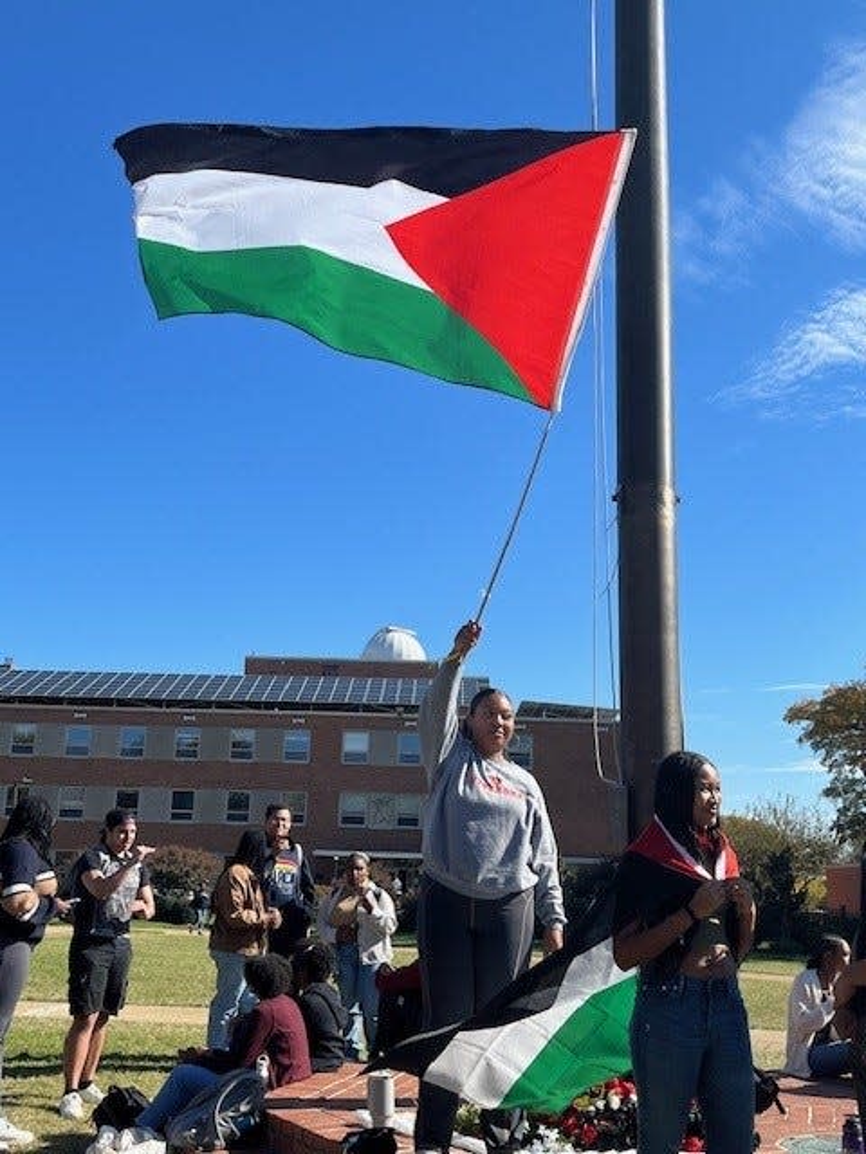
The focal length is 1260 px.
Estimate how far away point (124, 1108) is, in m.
6.01
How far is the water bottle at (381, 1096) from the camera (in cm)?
496.1
